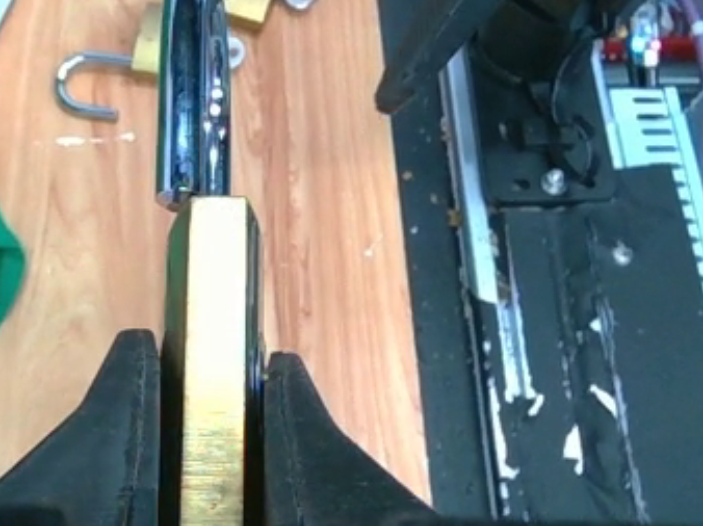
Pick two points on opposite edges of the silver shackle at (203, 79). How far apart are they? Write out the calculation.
Actual size: about 1.2 cm
Opposite edges: (159, 79), (229, 79)
Size in pixels = 229 - 159 = 70 px
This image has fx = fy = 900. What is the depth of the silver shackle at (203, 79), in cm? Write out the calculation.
Distance from the camera = focal length * actual size / size in pixels = 900 * 1.2 / 70 = 15.4 cm
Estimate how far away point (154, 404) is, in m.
0.115
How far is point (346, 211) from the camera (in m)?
0.481
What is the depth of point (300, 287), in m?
0.463
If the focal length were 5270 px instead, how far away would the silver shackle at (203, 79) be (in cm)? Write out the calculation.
Distance from the camera = focal length * actual size / size in pixels = 5270 * 1.2 / 70 = 90.3 cm
